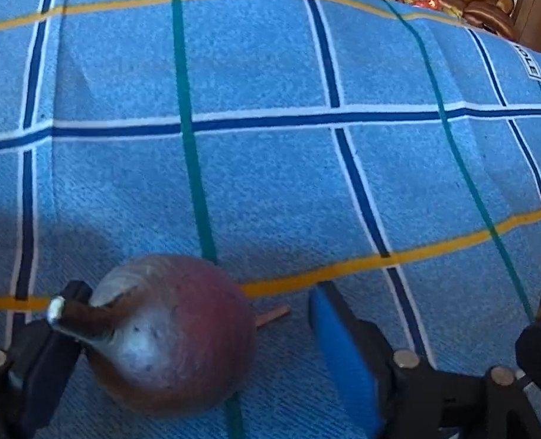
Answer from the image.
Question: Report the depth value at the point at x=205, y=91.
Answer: It's 16.3 centimeters away.

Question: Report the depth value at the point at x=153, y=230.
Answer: It's 13.8 centimeters away.

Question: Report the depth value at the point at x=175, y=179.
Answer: It's 14.9 centimeters away.

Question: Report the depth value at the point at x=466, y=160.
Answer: It's 19.6 centimeters away.

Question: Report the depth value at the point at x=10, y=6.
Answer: It's 14.3 centimeters away.

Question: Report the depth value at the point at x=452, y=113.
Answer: It's 20.3 centimeters away.

